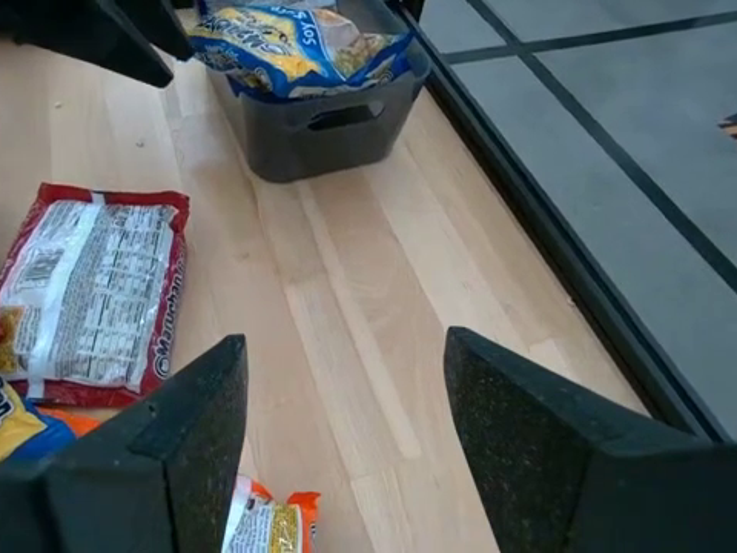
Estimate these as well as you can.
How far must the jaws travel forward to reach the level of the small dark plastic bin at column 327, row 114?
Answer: 261 mm
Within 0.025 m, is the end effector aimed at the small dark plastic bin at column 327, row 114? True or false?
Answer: false
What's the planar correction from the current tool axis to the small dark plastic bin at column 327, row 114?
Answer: 10 mm to the right / 38 mm up
